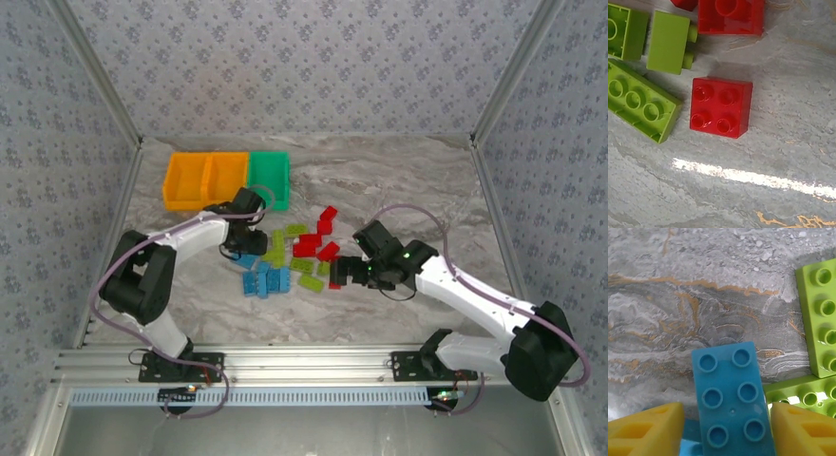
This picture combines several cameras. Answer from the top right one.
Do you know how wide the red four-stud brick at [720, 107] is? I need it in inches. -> ~1.4 inches
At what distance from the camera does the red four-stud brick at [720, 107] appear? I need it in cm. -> ~16.7 centimeters
